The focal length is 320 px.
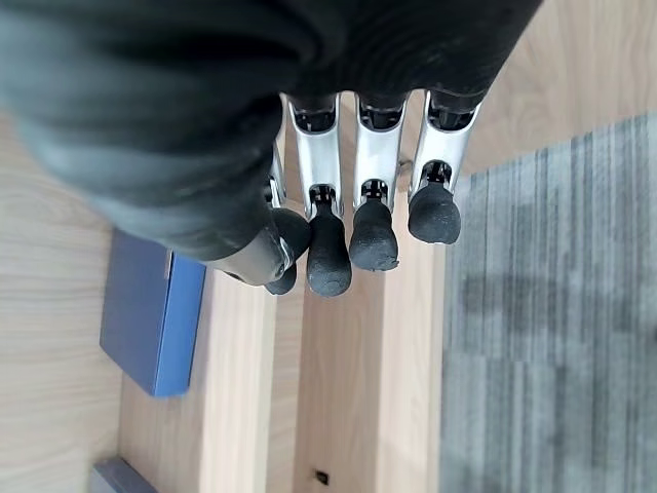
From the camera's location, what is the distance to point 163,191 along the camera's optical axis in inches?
2.02

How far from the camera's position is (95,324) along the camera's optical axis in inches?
18.70

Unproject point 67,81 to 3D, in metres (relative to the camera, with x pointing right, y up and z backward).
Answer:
(-0.028, 0.020, -0.037)

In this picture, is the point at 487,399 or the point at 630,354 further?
the point at 487,399

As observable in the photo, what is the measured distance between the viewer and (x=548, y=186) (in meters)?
0.553

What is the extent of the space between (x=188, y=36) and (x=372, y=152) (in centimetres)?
9.2

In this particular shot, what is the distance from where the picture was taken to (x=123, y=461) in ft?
1.533

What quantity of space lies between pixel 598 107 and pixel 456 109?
1.695ft

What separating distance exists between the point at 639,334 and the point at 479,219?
28.6cm

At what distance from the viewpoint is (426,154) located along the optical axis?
12.1 cm

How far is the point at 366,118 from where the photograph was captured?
4.33 inches

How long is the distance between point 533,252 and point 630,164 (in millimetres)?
182

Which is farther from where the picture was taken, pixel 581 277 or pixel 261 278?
pixel 581 277

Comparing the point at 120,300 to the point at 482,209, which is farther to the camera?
the point at 482,209

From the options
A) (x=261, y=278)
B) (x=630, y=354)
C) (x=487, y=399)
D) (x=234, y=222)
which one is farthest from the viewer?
(x=487, y=399)

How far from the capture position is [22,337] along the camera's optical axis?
0.417 meters

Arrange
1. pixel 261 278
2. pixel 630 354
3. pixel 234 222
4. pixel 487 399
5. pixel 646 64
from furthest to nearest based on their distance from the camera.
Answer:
pixel 487 399, pixel 630 354, pixel 646 64, pixel 261 278, pixel 234 222

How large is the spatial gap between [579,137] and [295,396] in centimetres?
72.6

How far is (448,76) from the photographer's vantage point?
0.065m

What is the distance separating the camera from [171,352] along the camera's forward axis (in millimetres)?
349

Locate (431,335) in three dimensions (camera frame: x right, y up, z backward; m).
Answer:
(0.220, -0.137, -0.599)

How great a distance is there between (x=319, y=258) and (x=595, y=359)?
593 millimetres

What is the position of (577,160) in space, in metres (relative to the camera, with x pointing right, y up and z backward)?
(0.433, 0.163, -0.531)
